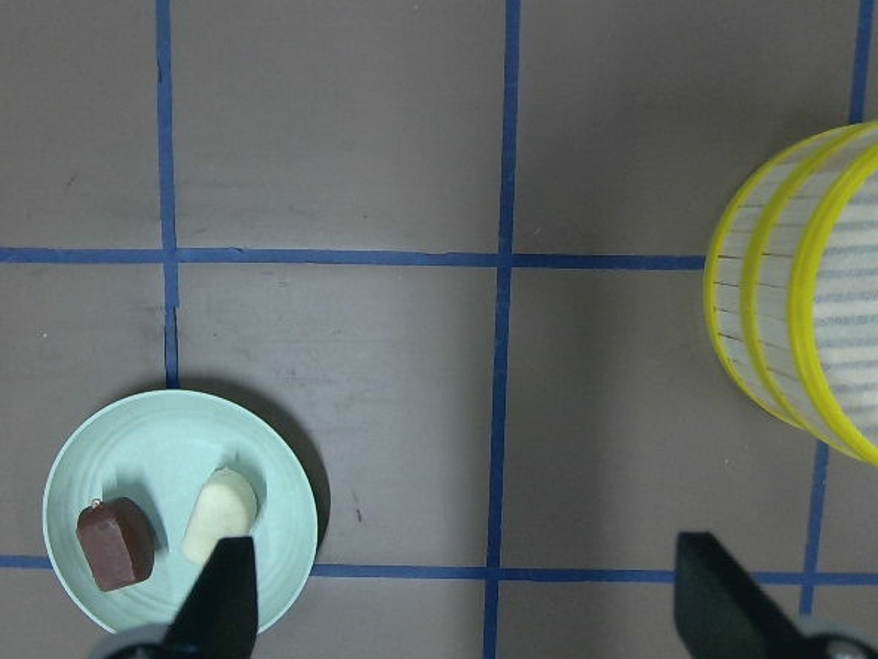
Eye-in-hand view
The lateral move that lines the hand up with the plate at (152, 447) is 20.2 cm to the left.
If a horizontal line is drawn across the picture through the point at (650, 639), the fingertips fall above it.
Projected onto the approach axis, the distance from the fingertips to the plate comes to 34.1 cm.
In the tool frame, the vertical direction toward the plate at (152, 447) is down.
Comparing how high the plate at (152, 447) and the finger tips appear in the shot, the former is higher.
